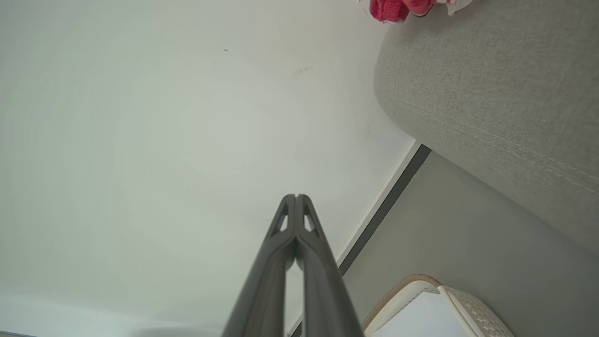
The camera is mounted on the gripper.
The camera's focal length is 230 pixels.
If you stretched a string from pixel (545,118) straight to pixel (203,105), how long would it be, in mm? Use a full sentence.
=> Pixel (545,118) and pixel (203,105) are 563 mm apart.
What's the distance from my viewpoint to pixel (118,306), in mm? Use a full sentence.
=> Pixel (118,306) is at a depth of 830 mm.
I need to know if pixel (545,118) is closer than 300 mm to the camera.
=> yes
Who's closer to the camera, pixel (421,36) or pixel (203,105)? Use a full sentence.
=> Of pixel (421,36) and pixel (203,105), the lower depth value goes to pixel (421,36).
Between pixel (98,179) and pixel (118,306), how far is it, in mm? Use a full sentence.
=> A string stretched from pixel (118,306) to pixel (98,179) would measure 554 mm.
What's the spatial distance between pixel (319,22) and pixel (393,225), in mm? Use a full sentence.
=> The distance from pixel (319,22) to pixel (393,225) is 592 mm.
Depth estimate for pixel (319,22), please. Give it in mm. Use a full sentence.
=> The depth of pixel (319,22) is 470 mm.
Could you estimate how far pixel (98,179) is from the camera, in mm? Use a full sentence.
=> The camera sees pixel (98,179) at a depth of 586 mm.
